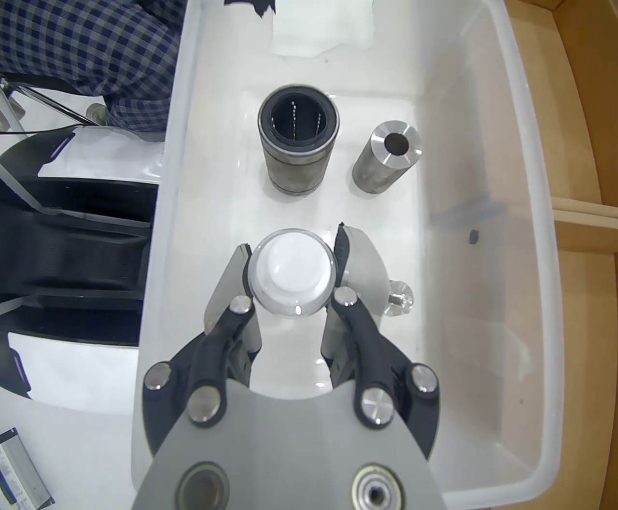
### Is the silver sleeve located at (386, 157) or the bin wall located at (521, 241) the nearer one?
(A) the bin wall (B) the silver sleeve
A

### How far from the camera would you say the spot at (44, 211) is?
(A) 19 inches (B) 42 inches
A

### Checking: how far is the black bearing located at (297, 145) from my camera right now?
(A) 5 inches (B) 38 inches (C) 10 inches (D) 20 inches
A

